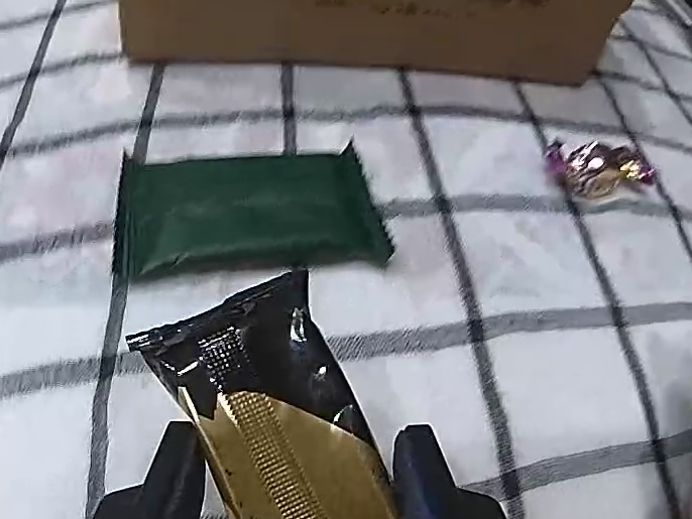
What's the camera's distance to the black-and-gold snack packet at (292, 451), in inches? Approximately 4.6in.
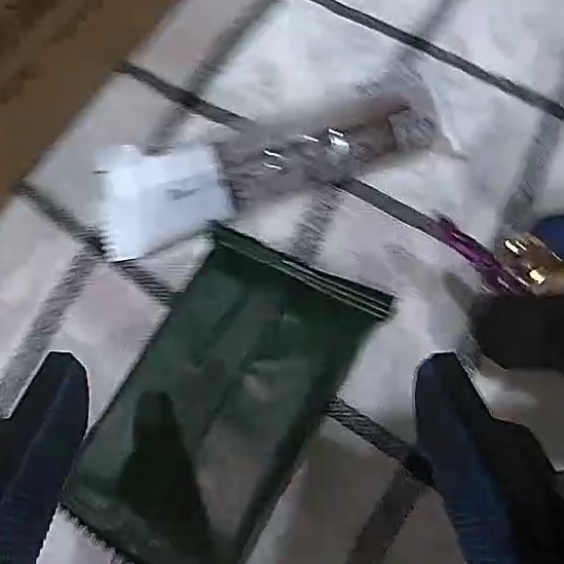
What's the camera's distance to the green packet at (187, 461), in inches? Approximately 5.6in.
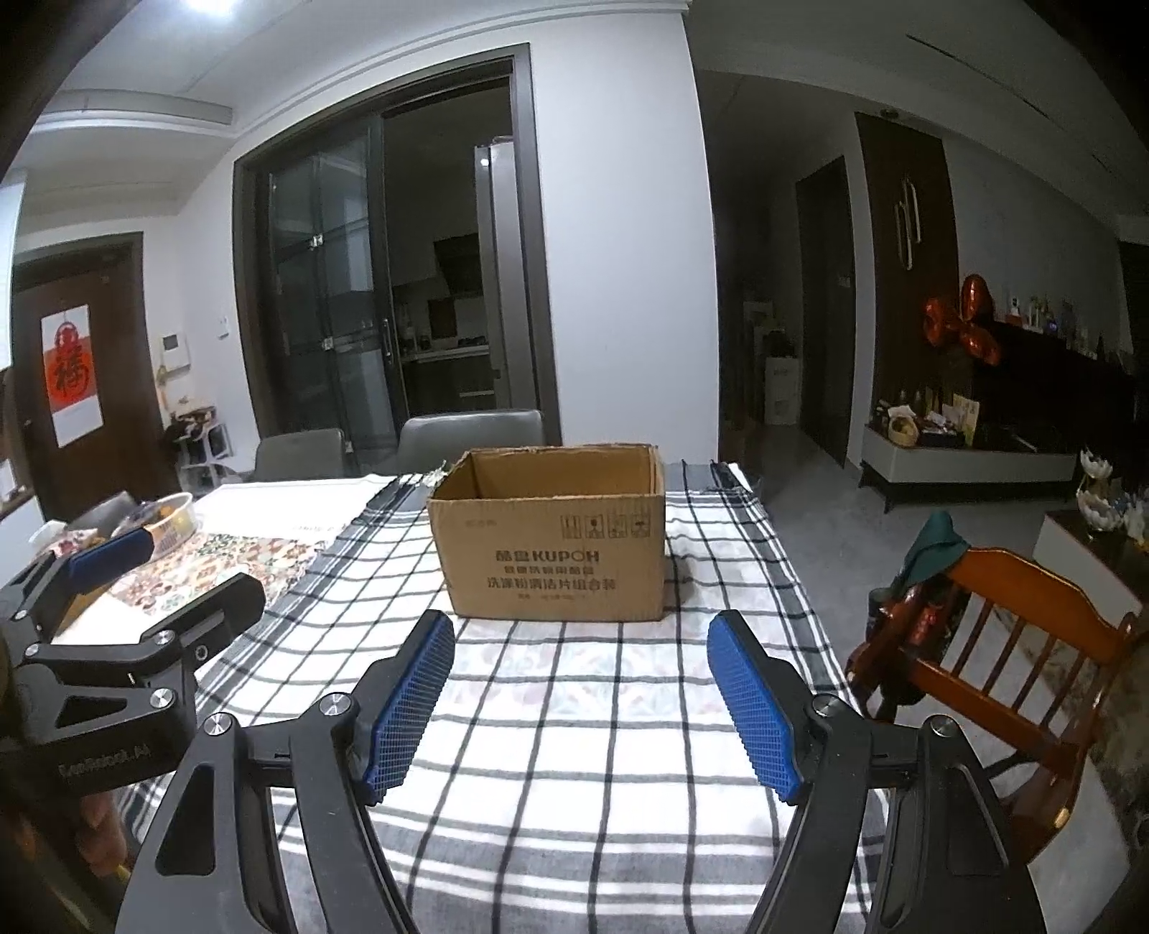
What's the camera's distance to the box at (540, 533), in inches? Approximately 16.4in.
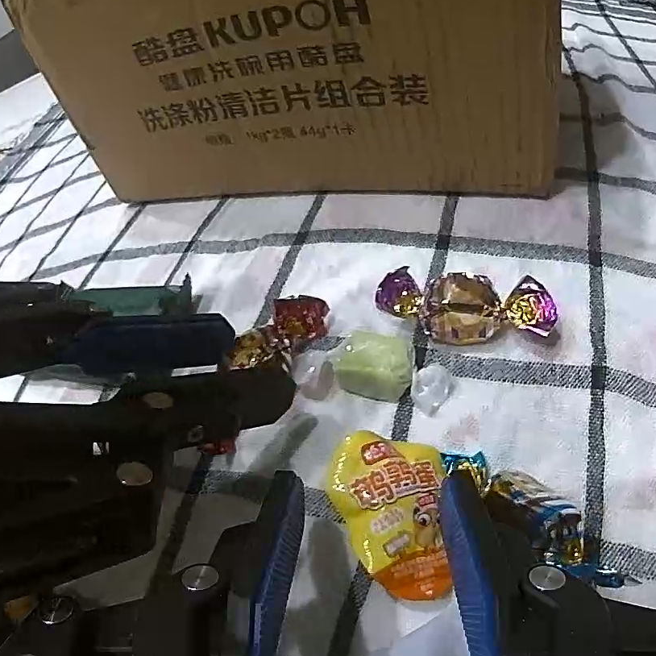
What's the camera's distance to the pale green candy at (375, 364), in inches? Approximately 6.0in.
